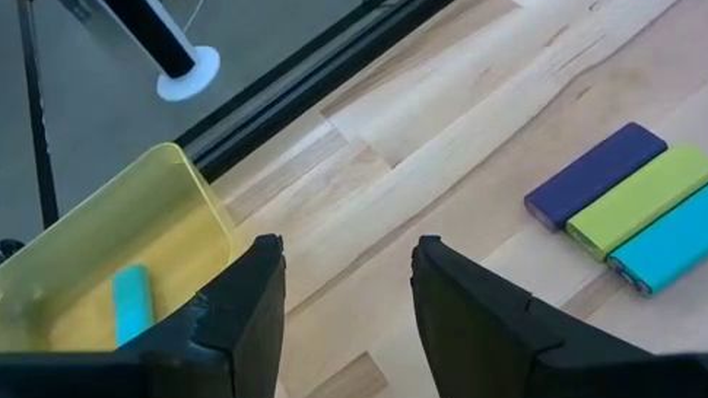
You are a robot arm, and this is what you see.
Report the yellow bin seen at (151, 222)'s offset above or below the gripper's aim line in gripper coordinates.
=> 10.5 cm down.
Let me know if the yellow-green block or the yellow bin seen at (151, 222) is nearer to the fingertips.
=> The yellow-green block.
